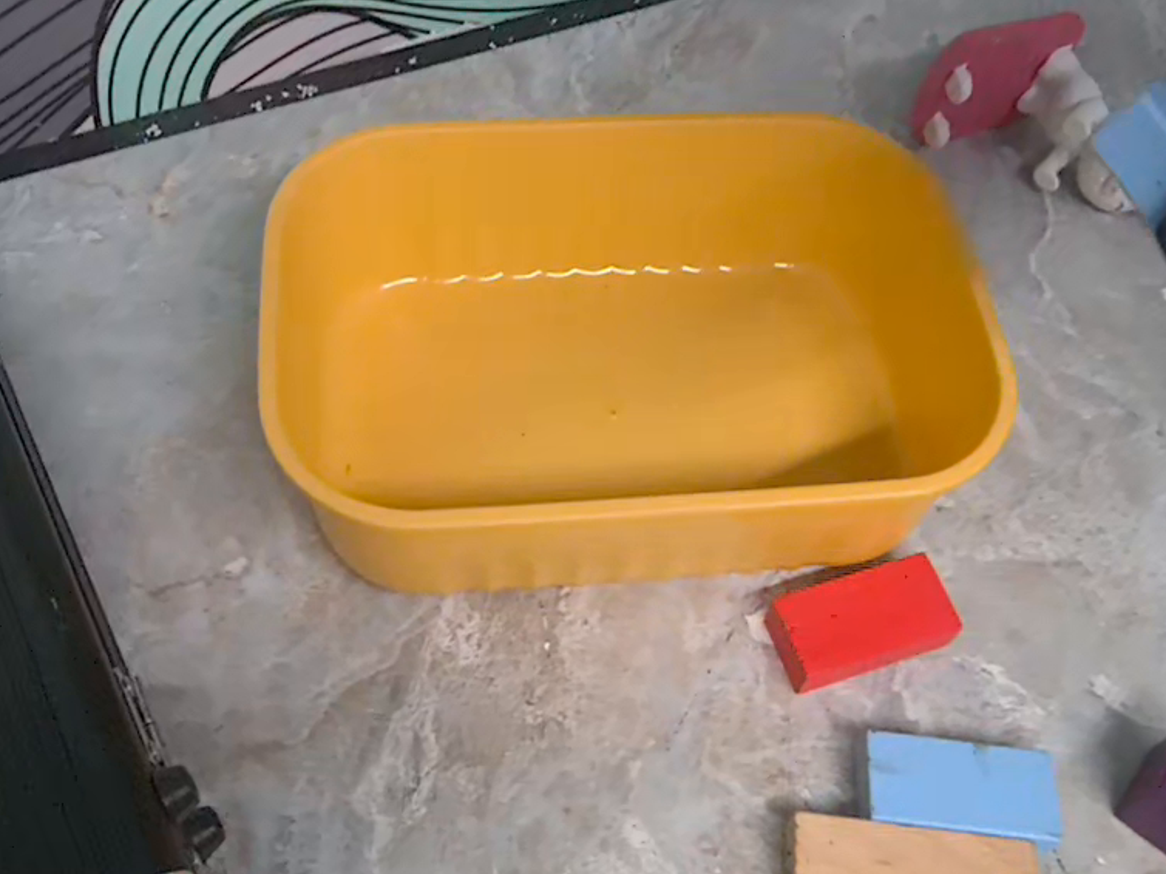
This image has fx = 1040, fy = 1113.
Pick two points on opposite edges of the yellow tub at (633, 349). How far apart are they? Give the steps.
Physical size ≈ 16.4 cm
Edges: (622, 119), (648, 579)
Size in the image = √((648 - 622)² + (579 - 119)²) = 461 px
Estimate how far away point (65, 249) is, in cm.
43.3
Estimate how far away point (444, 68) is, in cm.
49.5
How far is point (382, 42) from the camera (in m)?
0.527
